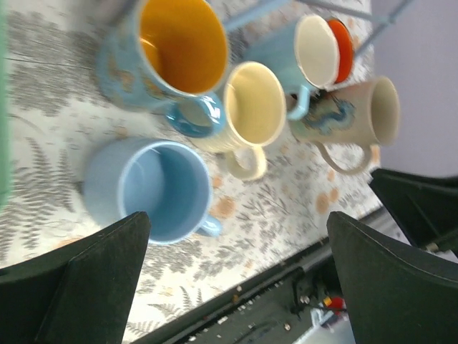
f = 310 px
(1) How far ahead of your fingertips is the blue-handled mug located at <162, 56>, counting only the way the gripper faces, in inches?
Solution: Something like 9.1 inches.
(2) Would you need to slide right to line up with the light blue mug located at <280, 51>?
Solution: Yes.
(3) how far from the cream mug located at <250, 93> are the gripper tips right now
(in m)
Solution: Approximately 0.269 metres.
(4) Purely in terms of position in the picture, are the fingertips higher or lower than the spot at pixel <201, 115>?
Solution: The fingertips are lower in the picture.
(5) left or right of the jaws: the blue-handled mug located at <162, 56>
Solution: That's left.
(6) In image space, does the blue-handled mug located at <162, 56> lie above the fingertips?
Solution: Yes.
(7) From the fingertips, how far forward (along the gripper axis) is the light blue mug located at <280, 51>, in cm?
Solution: The light blue mug located at <280, 51>: 25.1 centimetres.
